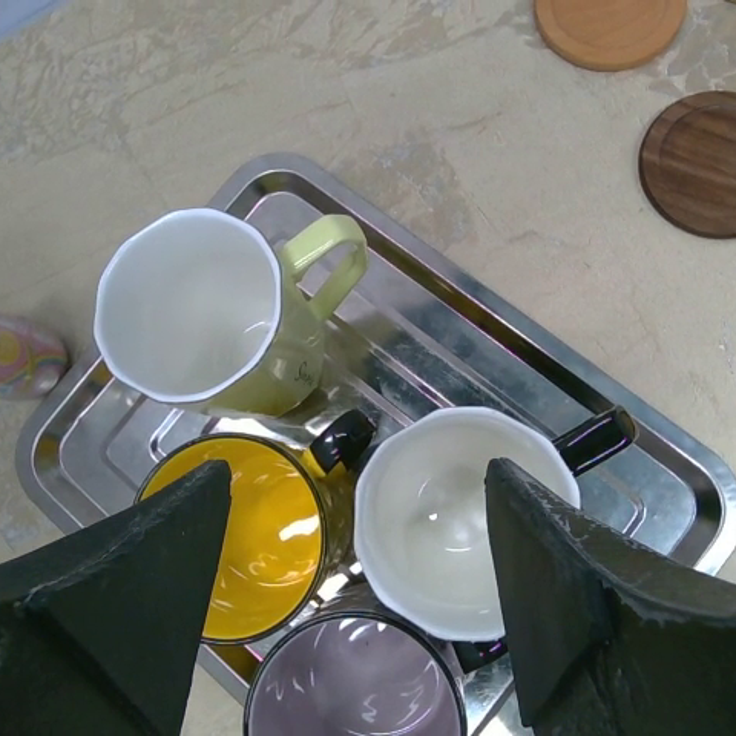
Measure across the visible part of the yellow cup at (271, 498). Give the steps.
True size: about 7.3 cm
Opposite edges: (241, 434), (315, 591)
Apparent size = sqrt((315 - 241)^2 + (591 - 434)^2) = 174 px
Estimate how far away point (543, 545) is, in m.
0.096
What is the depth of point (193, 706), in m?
0.326
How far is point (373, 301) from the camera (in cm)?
35.2
